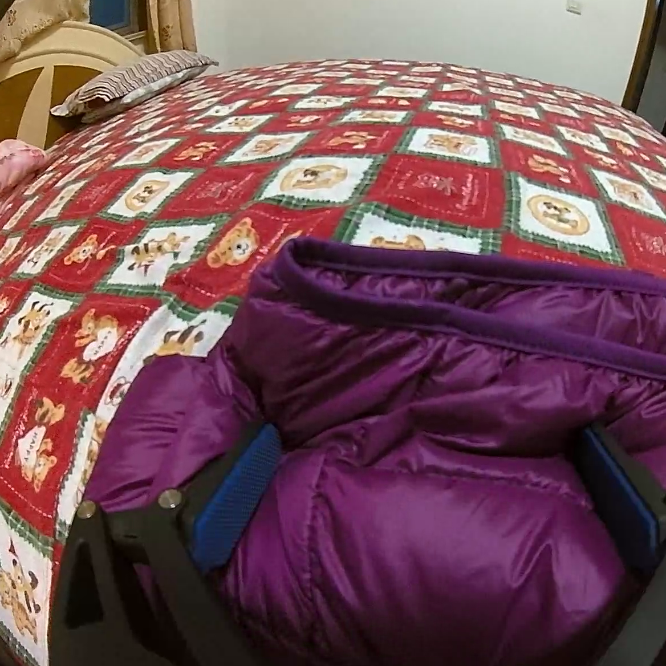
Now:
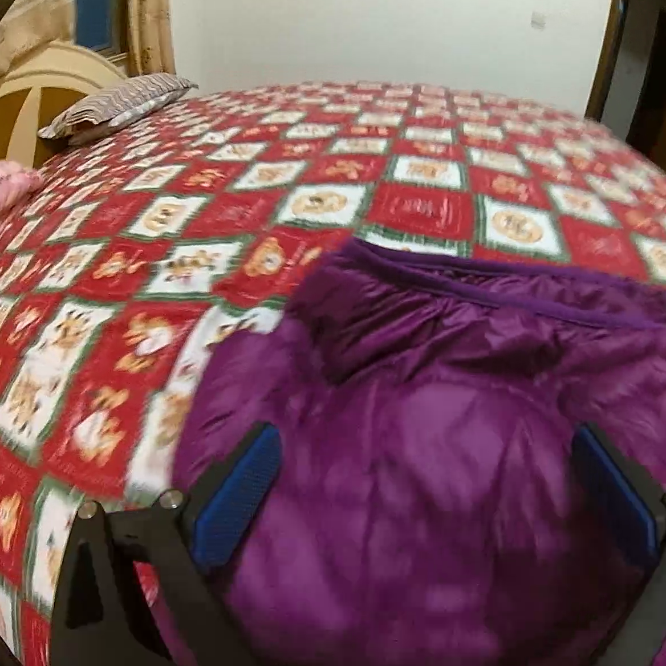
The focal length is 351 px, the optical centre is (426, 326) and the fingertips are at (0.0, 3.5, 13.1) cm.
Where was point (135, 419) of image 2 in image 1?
[68, 443]
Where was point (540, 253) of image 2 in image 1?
[587, 249]
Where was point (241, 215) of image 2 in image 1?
[223, 192]
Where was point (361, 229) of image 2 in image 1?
[357, 209]
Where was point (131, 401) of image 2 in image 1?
[67, 419]
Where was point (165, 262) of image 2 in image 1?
[132, 246]
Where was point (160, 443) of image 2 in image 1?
[86, 479]
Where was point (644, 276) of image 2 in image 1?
out of view
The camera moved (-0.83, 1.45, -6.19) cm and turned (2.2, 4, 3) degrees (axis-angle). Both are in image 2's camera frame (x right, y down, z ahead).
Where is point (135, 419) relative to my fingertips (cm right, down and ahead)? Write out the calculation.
Match in image 1: (68, 443)
Lens distortion: too large to triangulate
Estimated depth ~ 13.4 cm
Right of the camera ~ -15.6 cm
Down from the camera ~ 5.0 cm
From the fingertips = (right, down, depth) - fingertips = (-15.6, 5.0, 13.4) - (0.0, 3.5, 13.1) = (-15.6, 1.5, 0.3) cm
If I closed now, would that point be between the fingertips? no
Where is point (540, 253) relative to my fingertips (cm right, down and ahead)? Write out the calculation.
Match in image 1: (587, 249)
Lens distortion: too large to triangulate
Estimated depth ~ 27.9 cm
Right of the camera ~ 9.6 cm
Down from the camera ~ -6.2 cm
From the fingertips = (right, down, depth) - fingertips = (9.6, -6.2, 27.9) - (0.0, 3.5, 13.1) = (9.6, -9.7, 14.8) cm
If I closed now, would that point be between the fingertips? no
